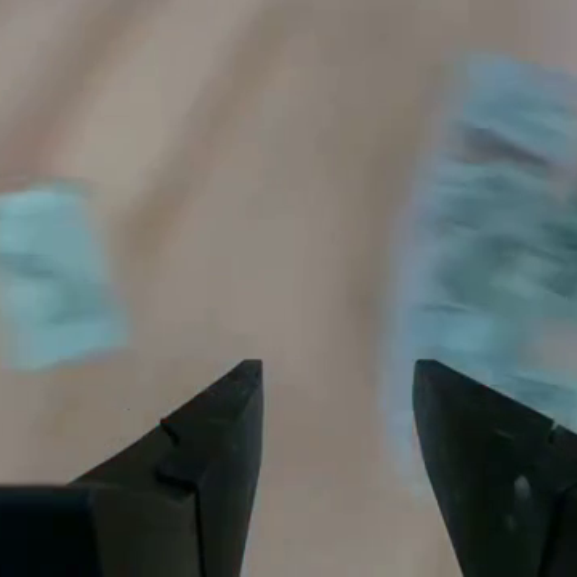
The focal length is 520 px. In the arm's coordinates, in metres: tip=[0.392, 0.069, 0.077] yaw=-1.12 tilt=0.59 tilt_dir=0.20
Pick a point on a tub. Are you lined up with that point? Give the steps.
Tub: at (516, 241)
Where the gripper would land: (277, 389)
Gap right in the image ≈ 0.099 m
Gap up in the image ≈ 0.061 m
Image right, in the arm's axes = (cos(yaw), sin(yaw)) = (cos(-1.12), sin(-1.12)) = (0.436, -0.900)
Image up, in the arm's axes = (-sin(yaw), cos(yaw)) = (0.900, 0.436)
Move = gap right × image right + gap up × image up = 0.099 × (0.436, -0.900) + 0.061 × (0.900, 0.436) = (0.098, -0.063) m
Target = tip + move = (0.392, 0.069) + (0.098, -0.063) = (0.490, 0.006) m
Length of the move = √(0.098² + (-0.063)²) = 0.117 m
Lined up (within 0.02 m)? 0.117 ≥ 0.02, so no
